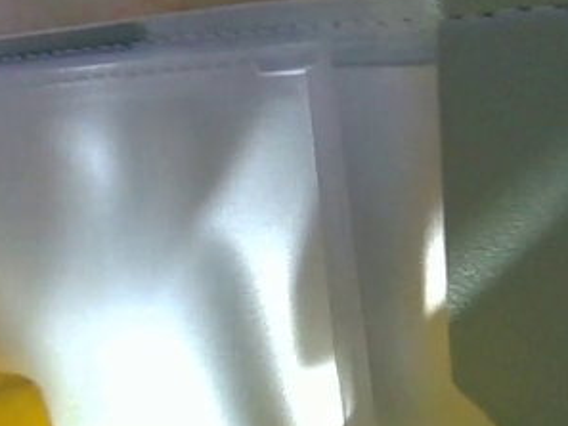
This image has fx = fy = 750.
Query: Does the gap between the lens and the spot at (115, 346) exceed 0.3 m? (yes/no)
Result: No
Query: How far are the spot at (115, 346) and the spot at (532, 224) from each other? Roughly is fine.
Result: 0.06 m
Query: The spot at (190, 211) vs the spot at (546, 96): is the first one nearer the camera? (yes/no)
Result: No
